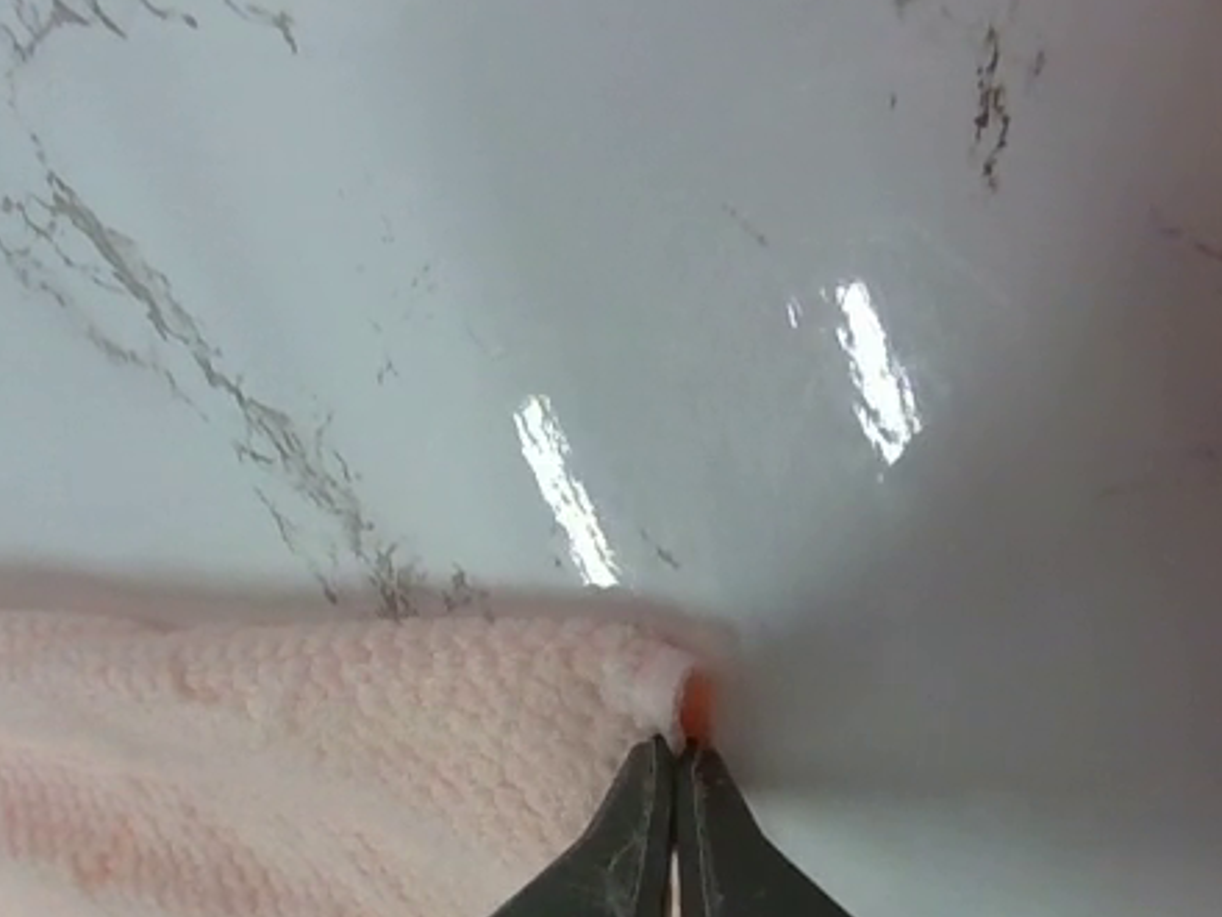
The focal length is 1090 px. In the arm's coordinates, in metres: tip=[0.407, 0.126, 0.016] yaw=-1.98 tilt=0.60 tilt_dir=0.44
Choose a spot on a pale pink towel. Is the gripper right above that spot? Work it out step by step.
Pale pink towel: at (112, 790)
Going straight down, the gripper lands at: (692, 751)
Gap right in the picture ≈ -0.129 m
Gap up in the picture ≈ -0.045 m
Picture right, in the arm's axes = (cos(yaw), sin(yaw)) = (cos(-1.98), sin(-1.98)) = (-0.398, -0.917)
Picture up, in the arm's axes = (-sin(yaw), cos(yaw)) = (0.917, -0.398)
Move = gap right · picture right + gap up · picture up = -0.129 · (-0.398, -0.917) + (-0.045) · (0.917, -0.398) = (0.010, 0.136) m
Target = tip + move = (0.407, 0.126) + (0.010, 0.136) = (0.417, 0.262) m
Distance to move = √(0.010² + 0.136²) = 0.136 m
Lined up (within 0.02 m)? 0.136 ≥ 0.02, so no
